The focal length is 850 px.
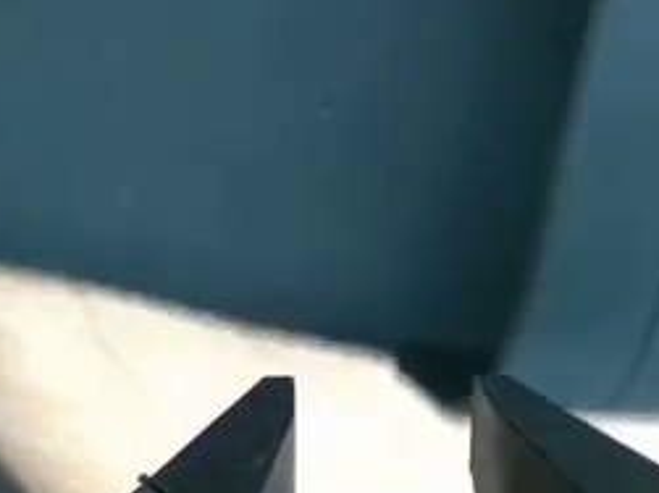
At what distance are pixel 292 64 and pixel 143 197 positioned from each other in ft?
0.118

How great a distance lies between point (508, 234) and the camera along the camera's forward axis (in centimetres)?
14.8

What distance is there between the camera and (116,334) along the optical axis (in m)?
0.187

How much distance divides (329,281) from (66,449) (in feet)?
0.272

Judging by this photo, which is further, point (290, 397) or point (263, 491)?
point (290, 397)

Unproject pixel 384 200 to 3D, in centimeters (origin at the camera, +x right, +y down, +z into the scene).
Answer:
(1.0, -0.8, 15.1)

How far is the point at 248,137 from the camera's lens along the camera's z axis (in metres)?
0.151

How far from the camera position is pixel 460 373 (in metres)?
0.147

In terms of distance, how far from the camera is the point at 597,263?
0.130 meters

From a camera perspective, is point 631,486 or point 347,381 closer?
point 631,486

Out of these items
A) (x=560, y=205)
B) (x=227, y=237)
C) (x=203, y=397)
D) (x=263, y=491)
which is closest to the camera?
(x=263, y=491)

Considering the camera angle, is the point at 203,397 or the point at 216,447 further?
the point at 203,397

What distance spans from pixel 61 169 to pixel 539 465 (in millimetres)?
103

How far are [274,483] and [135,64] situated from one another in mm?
92

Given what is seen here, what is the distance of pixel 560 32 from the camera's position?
13.8 cm

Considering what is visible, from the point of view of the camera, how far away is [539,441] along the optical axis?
0.273 feet

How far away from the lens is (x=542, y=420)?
8.9cm

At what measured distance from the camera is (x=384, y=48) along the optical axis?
0.145 m

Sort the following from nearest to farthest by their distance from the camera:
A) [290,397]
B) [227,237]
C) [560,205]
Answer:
[290,397] → [560,205] → [227,237]

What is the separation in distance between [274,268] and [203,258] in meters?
0.013

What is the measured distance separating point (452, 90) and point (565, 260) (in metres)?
0.036

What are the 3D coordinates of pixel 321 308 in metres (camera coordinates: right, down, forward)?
(-0.002, 0.012, 0.158)

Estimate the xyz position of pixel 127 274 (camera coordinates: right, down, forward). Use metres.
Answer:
(-0.038, 0.005, 0.157)
